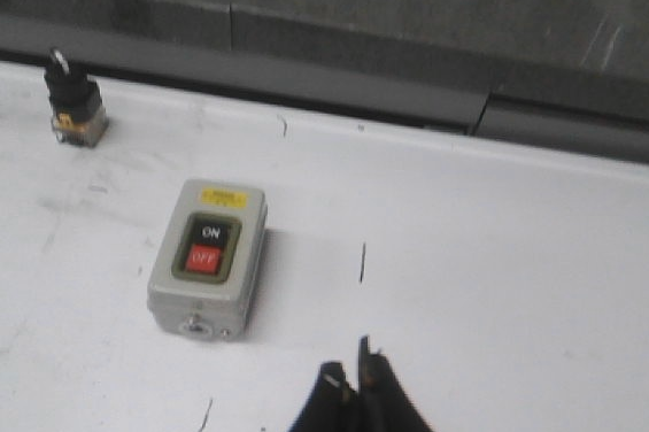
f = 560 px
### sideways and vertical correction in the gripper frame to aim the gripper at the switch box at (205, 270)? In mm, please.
It's 88mm to the left and 59mm down.

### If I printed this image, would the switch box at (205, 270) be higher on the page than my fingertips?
Yes.

